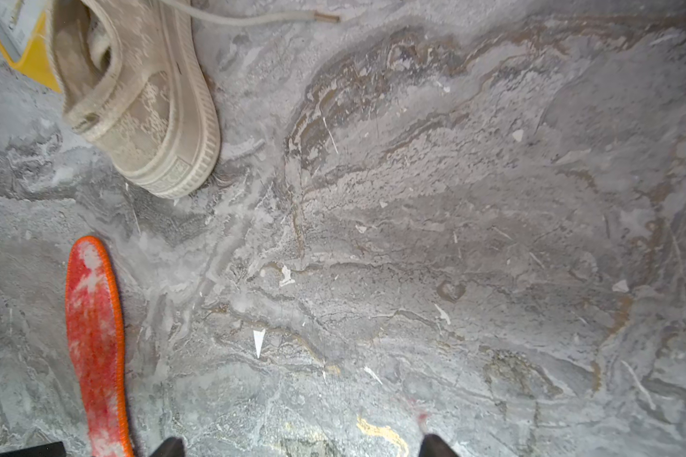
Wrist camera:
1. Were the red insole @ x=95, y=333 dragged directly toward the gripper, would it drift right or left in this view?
right
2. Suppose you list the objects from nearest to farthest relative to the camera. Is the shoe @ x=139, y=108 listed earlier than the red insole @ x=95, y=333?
yes
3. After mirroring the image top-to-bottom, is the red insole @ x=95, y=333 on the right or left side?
left
